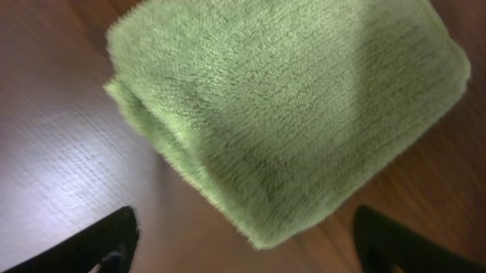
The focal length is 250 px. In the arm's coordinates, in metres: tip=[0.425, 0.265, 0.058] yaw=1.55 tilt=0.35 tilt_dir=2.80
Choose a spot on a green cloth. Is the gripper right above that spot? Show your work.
Green cloth: at (279, 92)
Spot straight below the gripper: (234, 199)
Error right in the picture ≈ 0.024 m
Error up in the picture ≈ 0.054 m
Picture right, in the arm's axes = (cos(yaw), sin(yaw)) = (cos(1.55), sin(1.55)) = (0.021, 1.000)
Picture up, in the arm's axes = (-sin(yaw), cos(yaw)) = (-1.000, 0.021)
Move = error right * picture right + error up * picture up = 0.024 * (0.021, 1.000) + 0.054 * (-1.000, 0.021) = (-0.053, 0.025) m
Target = tip + move = (0.425, 0.265) + (-0.053, 0.025) = (0.372, 0.290) m
Length of the move = sqrt((-0.053)^2 + 0.025^2) = 0.059 m
Lined up (within 0.02 m)? 0.059 >= 0.02, so no
